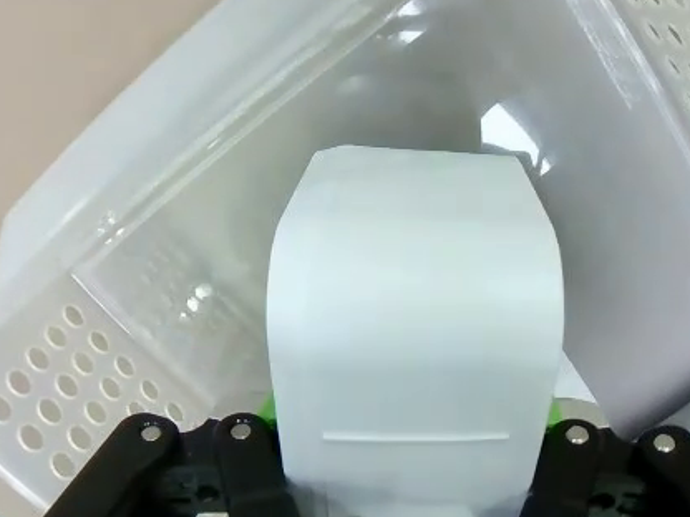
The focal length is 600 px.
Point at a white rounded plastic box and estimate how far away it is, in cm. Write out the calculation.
Pixel: (413, 315)
Opposite edges: (269, 350), (561, 350)
Size in pixels = 561 - 269 = 292 px
True size ~ 4.3 cm
Distance from the camera = focal length * true size / size in pixels = 600 * 4.3 / 292 = 8.8 cm
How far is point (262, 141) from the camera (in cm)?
17.0
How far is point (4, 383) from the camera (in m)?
0.219
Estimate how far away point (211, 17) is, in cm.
15.9
